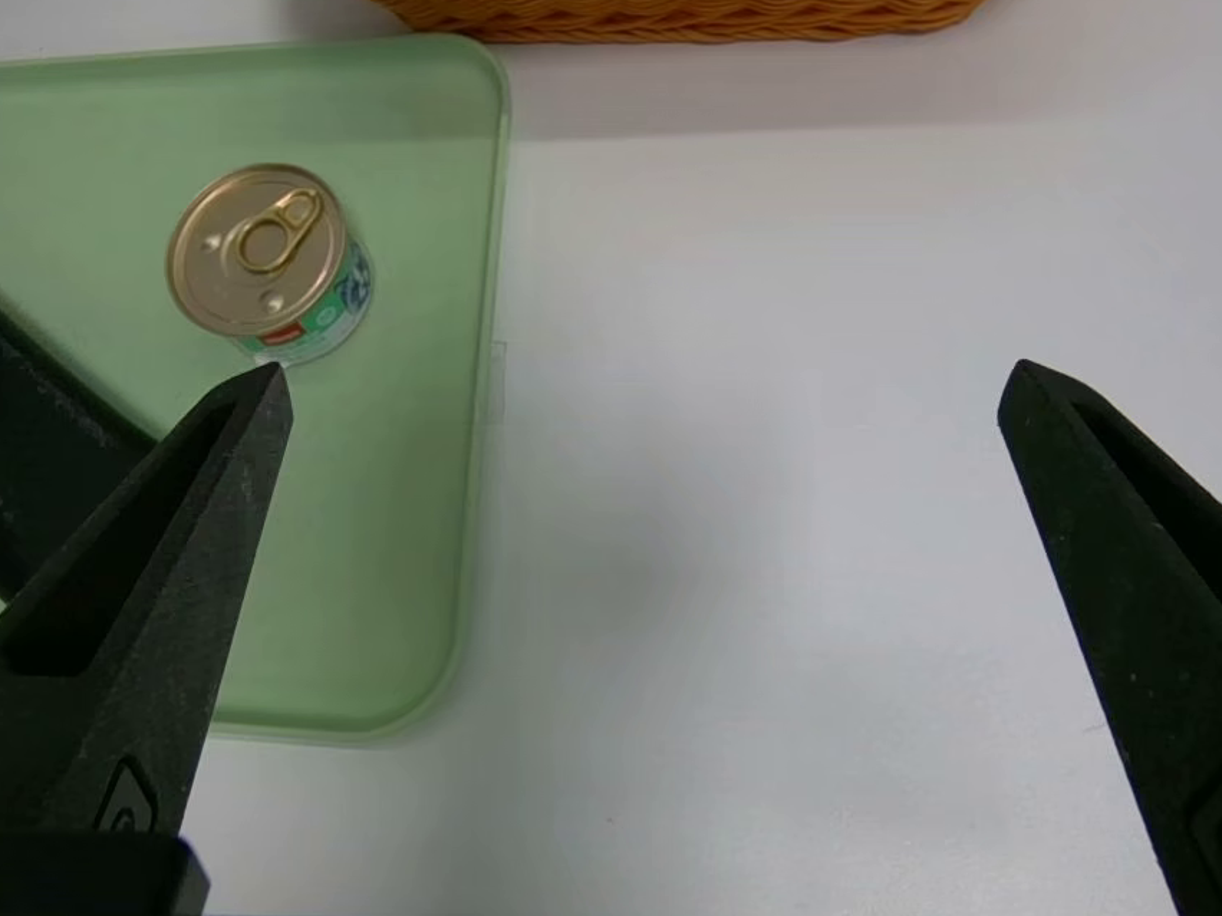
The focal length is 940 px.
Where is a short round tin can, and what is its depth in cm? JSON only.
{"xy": [263, 256], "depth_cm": 32.3}
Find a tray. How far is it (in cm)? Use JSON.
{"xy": [28, 165], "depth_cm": 39.6}
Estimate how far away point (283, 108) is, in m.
0.383
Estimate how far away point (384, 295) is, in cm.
35.0
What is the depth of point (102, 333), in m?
0.364
